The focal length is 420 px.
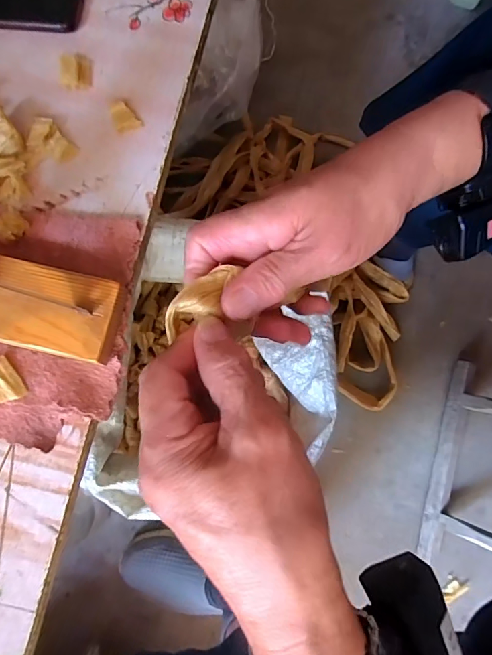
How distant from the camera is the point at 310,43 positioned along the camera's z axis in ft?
2.678

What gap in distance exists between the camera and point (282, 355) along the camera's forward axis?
1.563 feet

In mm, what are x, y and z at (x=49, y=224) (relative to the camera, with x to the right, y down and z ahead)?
(-121, -64, 259)

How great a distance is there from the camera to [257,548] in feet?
0.536

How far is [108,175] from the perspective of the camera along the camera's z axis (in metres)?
0.271

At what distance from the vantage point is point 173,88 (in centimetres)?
28.2

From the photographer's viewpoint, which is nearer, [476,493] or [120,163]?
[120,163]

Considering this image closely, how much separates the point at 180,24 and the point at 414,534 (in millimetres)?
724

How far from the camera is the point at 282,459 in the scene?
0.174 metres

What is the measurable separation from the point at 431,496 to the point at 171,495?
0.625 meters

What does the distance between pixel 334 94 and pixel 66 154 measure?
0.694 metres

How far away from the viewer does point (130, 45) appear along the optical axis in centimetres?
28.9

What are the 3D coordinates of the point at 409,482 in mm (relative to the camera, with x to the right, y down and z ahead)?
(260, 245, 682)

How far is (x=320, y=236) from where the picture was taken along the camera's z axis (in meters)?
0.210

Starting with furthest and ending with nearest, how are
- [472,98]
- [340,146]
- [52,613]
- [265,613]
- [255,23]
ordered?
[340,146], [52,613], [255,23], [472,98], [265,613]

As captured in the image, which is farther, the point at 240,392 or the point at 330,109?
the point at 330,109

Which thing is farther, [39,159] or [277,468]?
[39,159]

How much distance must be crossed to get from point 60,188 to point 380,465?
24.56 inches

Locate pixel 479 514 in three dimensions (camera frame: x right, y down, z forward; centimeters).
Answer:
(36.2, 29.0, 67.1)

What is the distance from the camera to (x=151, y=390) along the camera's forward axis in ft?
0.626

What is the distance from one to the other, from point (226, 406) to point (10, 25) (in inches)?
11.96

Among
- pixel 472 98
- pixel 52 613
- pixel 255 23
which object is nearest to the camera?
pixel 472 98

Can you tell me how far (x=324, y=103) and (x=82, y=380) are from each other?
29.93 inches
